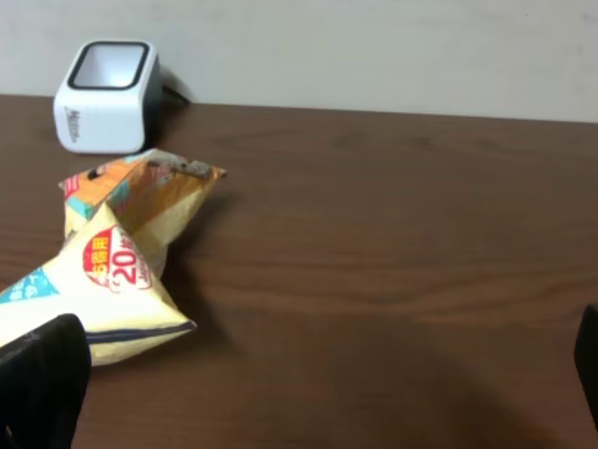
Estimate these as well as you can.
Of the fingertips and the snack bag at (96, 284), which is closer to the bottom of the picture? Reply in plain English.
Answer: The fingertips are closer to the bottom edge than the snack bag at (96, 284).
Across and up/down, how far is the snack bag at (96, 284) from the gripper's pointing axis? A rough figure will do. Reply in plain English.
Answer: To line the gripper up with the snack bag at (96, 284) in its own frame, it should move 0.11 meters to the left and 0.07 meters down.
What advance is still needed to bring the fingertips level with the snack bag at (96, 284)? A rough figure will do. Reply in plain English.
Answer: The forward offset of the snack bag at (96, 284) from the gripper's fingertips along the approach axis is 0.11 meters.
